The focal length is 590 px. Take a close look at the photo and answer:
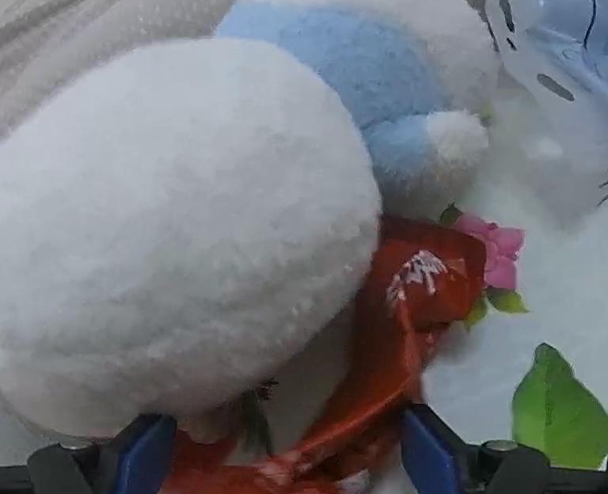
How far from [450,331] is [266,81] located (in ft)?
0.37

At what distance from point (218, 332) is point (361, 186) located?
51 mm

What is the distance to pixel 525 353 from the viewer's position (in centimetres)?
19.9

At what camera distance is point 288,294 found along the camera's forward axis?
0.14 m

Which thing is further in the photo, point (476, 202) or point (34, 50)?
point (34, 50)

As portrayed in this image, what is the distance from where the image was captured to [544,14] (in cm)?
25.7

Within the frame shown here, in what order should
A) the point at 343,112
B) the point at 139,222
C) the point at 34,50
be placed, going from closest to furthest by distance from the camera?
the point at 139,222, the point at 343,112, the point at 34,50

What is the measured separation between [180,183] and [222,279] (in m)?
0.02

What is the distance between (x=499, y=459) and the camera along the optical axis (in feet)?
0.32

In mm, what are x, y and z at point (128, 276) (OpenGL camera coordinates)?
(-38, -6, -124)

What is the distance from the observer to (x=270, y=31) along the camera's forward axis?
0.629 ft

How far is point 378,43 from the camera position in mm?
186

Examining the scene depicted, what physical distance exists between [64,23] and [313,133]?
22.3 centimetres

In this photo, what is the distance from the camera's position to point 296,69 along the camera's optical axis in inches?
6.44

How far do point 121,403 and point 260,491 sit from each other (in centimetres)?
4.2

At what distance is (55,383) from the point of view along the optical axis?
0.413ft

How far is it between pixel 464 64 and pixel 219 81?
96 millimetres

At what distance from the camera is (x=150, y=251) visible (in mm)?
125

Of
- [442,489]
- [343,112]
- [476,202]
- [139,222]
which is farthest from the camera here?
[476,202]

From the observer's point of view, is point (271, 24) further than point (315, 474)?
Yes

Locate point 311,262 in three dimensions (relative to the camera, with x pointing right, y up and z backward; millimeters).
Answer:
(2, -4, -137)

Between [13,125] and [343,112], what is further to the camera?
[13,125]

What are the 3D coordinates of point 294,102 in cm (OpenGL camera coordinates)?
(-0.2, 3.7, -15.1)
